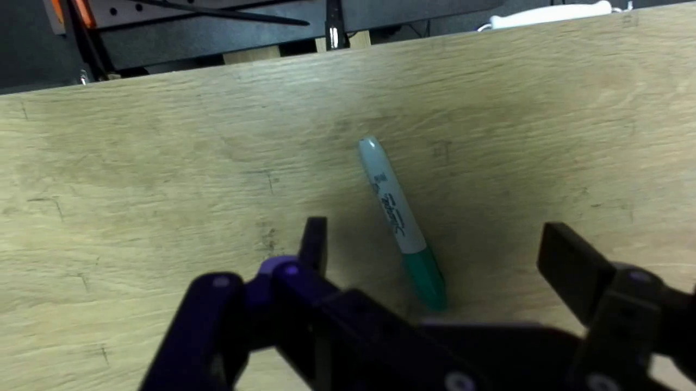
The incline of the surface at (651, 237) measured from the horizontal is 0 deg.
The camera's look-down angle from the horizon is 75 deg.
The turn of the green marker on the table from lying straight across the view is 64 deg.
